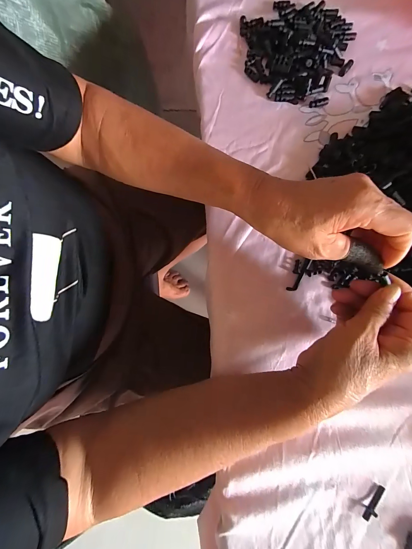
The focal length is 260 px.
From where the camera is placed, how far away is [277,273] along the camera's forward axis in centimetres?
30.4

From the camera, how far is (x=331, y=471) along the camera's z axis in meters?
0.262

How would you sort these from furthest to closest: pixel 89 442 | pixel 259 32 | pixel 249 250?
pixel 259 32, pixel 249 250, pixel 89 442

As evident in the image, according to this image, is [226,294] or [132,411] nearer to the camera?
[132,411]

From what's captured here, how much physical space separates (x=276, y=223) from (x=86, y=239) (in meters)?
0.216

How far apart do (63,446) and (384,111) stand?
1.743 feet

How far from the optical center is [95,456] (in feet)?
0.761

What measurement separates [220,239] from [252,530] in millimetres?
306

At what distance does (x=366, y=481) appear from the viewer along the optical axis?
261 mm

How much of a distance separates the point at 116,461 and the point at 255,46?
21.03 inches

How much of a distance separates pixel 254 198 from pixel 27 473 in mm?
284

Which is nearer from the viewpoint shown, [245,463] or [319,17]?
[245,463]

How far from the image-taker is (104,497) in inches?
8.55

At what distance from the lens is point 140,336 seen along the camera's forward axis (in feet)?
1.390

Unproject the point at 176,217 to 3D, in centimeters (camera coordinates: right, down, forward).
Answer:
(-5.3, -10.4, 46.7)

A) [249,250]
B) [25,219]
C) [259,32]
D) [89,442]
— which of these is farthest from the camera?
[259,32]

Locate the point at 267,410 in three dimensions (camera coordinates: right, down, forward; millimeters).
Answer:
(55, 121, 228)

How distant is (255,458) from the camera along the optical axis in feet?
0.867

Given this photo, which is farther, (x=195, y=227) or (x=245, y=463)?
(x=195, y=227)

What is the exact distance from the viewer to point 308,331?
0.955 feet

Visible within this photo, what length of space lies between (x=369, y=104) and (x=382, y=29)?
13.3cm

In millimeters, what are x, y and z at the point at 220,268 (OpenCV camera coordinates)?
(18, -7, 310)

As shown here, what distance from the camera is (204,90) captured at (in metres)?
0.354
